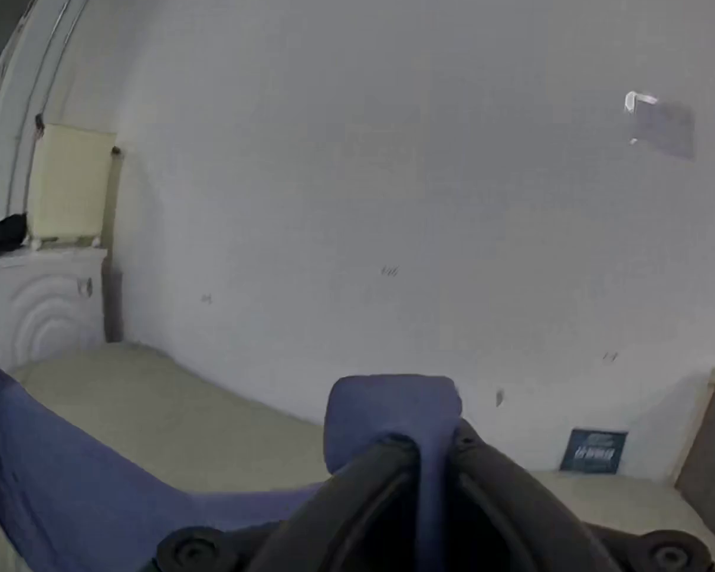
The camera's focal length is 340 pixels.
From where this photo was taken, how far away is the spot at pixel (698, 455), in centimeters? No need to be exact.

The camera is 46 centimeters from the spot at pixel (698, 455).

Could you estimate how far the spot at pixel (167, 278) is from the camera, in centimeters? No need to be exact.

It's roughly 120 centimeters from the lens.

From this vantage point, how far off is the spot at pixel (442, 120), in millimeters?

769 millimeters or so.

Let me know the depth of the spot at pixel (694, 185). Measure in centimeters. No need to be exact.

Around 52 centimeters.

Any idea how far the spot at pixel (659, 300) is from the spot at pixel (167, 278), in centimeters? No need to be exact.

Just about 162 centimeters.

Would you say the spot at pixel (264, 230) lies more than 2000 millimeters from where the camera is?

No

